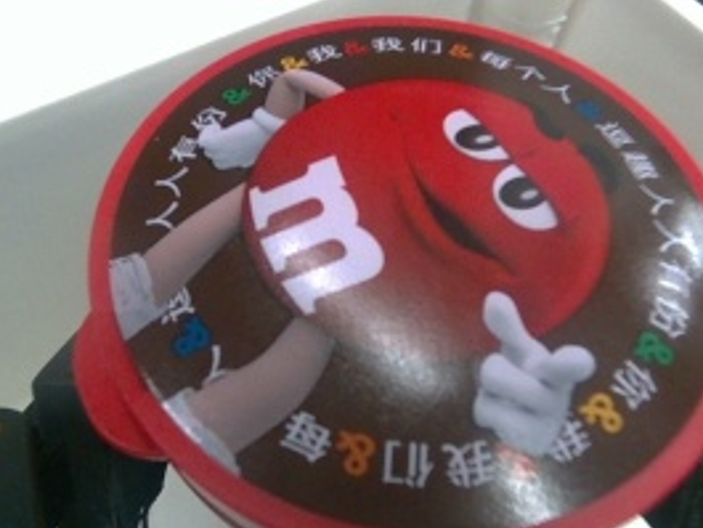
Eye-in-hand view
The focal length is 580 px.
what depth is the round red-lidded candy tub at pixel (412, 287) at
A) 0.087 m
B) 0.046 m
B
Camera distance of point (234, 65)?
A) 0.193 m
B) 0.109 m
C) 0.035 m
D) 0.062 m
D
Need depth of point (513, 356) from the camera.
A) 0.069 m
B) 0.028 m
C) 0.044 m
C
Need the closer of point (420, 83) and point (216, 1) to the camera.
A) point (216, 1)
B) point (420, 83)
B
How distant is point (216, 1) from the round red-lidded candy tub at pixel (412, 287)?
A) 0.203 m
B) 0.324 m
A
